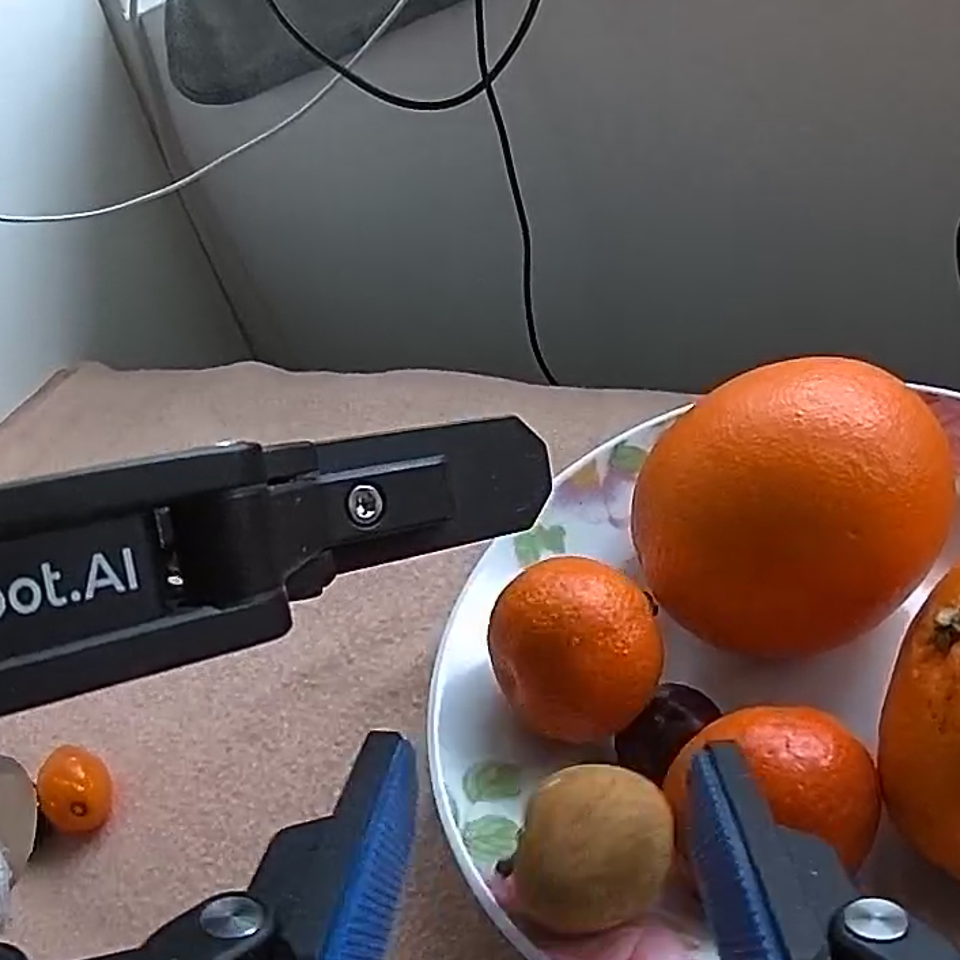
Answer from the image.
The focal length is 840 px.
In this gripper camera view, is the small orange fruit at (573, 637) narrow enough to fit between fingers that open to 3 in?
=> Yes
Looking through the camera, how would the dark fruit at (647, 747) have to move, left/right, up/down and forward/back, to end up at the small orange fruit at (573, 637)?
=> 0.6 in left, 0.9 in up and 0.3 in back
